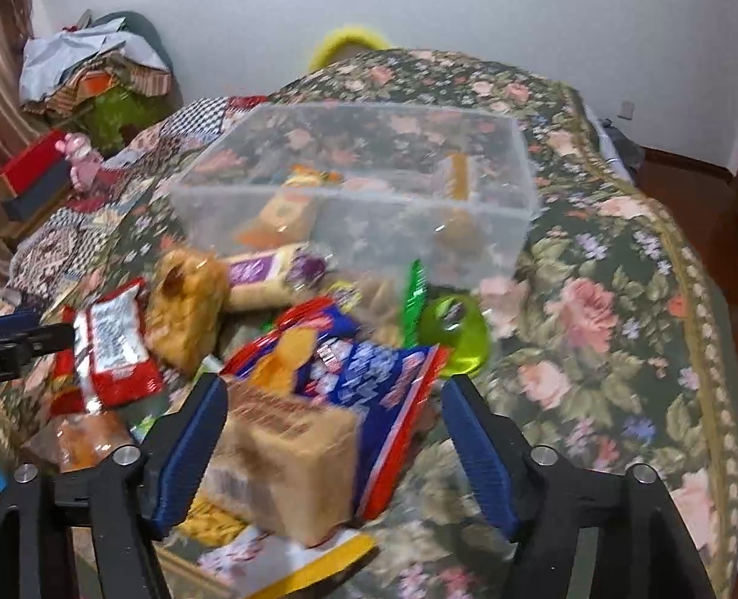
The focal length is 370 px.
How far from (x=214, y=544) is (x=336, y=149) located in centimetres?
35.0

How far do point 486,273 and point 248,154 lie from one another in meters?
0.246

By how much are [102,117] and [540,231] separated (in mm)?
1676

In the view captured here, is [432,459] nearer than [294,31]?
Yes

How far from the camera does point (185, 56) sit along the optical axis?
4.467 feet

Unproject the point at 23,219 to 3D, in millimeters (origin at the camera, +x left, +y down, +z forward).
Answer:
(1050, -241, 765)

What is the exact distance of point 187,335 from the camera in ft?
0.710

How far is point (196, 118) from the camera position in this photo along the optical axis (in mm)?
959

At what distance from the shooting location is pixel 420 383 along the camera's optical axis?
179 millimetres

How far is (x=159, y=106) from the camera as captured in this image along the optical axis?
1395 mm

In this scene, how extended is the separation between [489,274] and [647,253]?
15.3 centimetres

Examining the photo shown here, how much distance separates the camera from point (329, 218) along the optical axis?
0.237m

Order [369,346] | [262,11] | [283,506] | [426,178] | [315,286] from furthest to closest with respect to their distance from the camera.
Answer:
1. [262,11]
2. [426,178]
3. [315,286]
4. [369,346]
5. [283,506]

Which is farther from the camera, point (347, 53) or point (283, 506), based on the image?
point (347, 53)

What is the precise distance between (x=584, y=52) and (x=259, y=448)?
1.817m

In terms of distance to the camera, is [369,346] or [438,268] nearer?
[369,346]

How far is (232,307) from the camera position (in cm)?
24.6

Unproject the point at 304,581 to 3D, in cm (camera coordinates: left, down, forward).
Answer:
(2.3, 11.7, 12.1)

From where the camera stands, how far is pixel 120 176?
2.862 feet

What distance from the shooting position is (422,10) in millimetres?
1172

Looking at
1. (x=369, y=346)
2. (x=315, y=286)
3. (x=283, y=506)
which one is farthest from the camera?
(x=315, y=286)

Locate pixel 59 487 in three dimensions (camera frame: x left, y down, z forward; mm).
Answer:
(70, 45, 56)

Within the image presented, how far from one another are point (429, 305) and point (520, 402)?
0.268 feet
